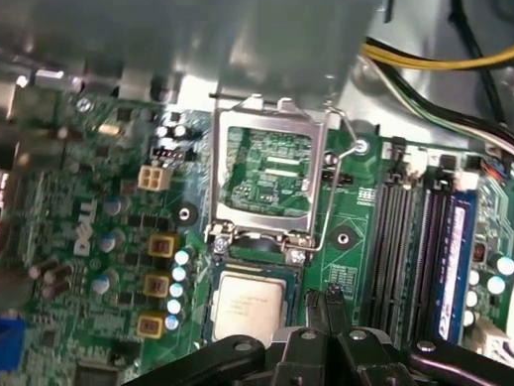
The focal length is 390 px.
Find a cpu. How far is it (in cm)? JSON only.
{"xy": [252, 302], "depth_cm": 17.7}
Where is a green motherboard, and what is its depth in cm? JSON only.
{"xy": [358, 238], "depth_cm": 18.4}
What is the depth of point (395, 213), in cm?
17.8
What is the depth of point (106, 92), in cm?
19.6
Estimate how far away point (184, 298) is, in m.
0.182
